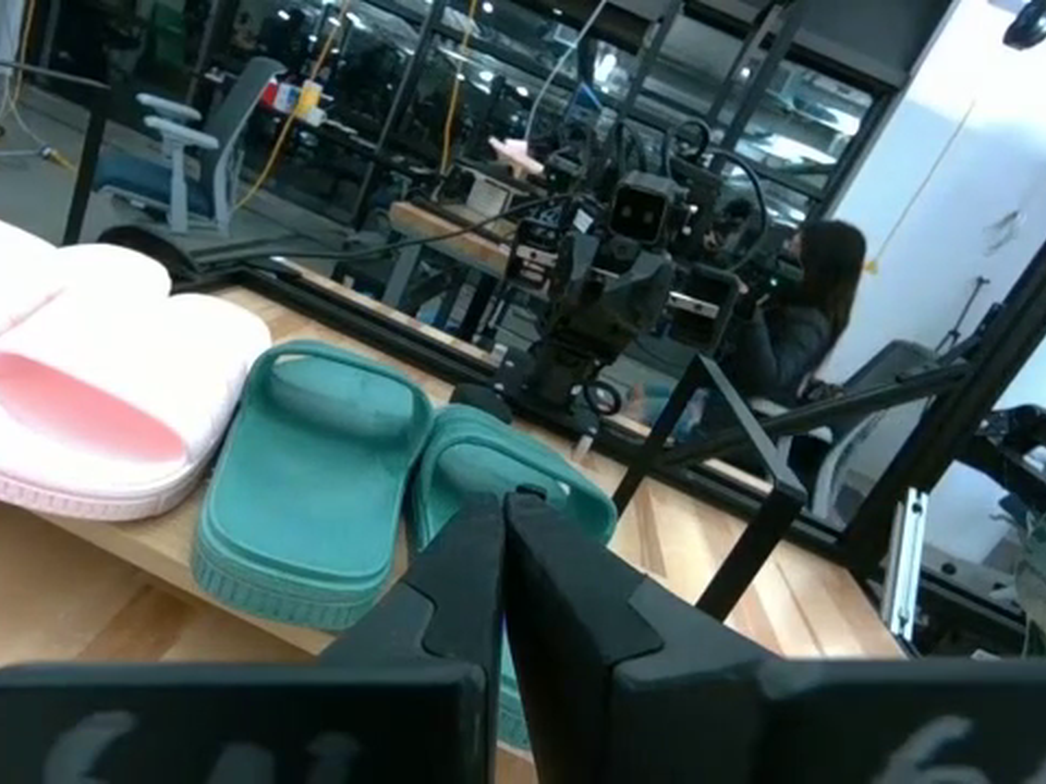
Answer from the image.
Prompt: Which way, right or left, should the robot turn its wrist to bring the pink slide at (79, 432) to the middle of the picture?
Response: Left

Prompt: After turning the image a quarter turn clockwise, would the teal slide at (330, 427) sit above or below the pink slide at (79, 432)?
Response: Below

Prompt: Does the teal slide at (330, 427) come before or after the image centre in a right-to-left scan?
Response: After

